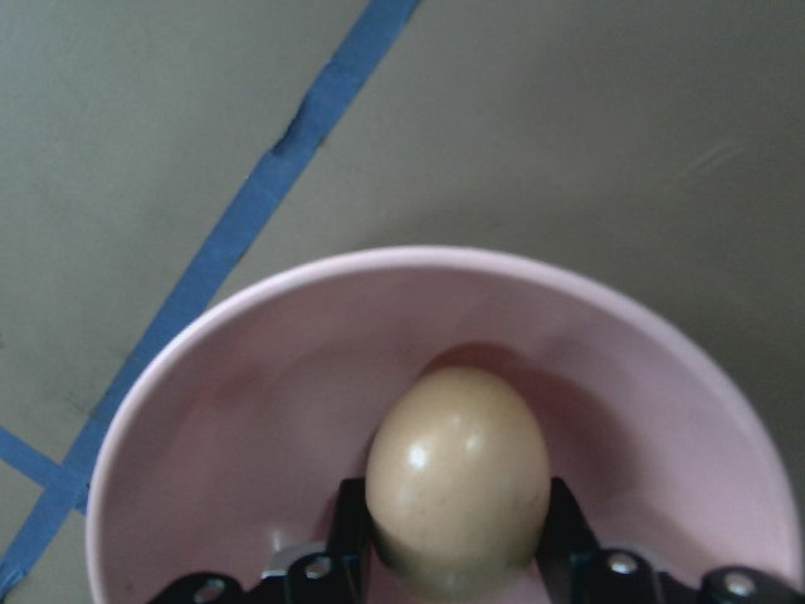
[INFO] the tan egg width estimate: 4.3 centimetres
